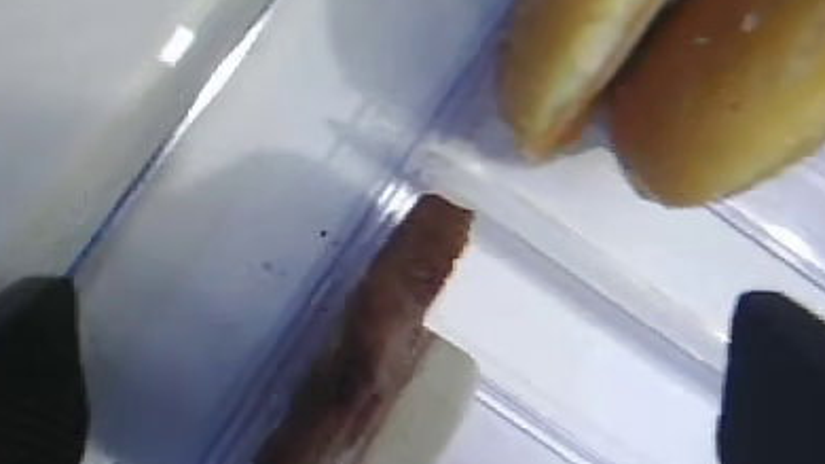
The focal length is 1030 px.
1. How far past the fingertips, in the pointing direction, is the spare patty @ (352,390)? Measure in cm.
5.5
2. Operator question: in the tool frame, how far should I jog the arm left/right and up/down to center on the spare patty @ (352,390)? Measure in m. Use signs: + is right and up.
[-0.011, -0.048]
